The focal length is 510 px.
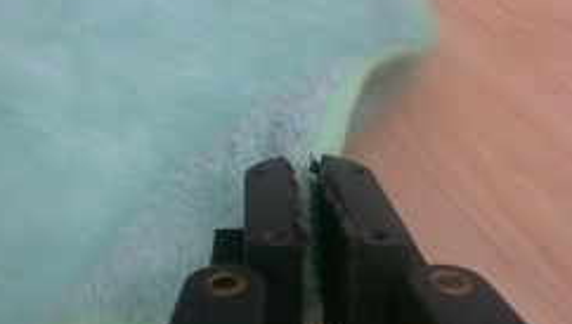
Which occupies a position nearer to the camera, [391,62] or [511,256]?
[511,256]

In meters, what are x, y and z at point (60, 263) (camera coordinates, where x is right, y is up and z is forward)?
(-0.072, -0.032, 0.158)

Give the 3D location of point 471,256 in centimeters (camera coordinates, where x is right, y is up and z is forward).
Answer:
(5.8, -3.0, 16.4)

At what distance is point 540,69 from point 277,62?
97 mm

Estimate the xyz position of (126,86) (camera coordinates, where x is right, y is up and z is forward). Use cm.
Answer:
(-5.9, 2.8, 18.7)

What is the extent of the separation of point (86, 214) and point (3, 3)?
0.10m

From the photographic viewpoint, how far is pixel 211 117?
182 mm

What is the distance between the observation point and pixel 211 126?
0.18 meters

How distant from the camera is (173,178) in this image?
0.17 m

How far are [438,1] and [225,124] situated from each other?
100 mm

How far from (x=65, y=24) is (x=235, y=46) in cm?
6.8

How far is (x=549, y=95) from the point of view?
0.19 m

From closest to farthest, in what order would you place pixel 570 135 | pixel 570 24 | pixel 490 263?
pixel 490 263, pixel 570 135, pixel 570 24

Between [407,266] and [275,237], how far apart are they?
0.066ft

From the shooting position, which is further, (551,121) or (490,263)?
(551,121)

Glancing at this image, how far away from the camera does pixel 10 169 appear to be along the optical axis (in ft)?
0.56

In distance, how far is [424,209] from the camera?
170 millimetres

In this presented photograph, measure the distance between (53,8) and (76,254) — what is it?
10.4 centimetres

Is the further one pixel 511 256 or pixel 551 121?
pixel 551 121

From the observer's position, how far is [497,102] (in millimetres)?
189

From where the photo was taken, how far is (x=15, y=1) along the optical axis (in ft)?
0.67

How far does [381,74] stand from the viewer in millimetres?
192

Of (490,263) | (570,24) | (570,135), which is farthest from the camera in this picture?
(570,24)
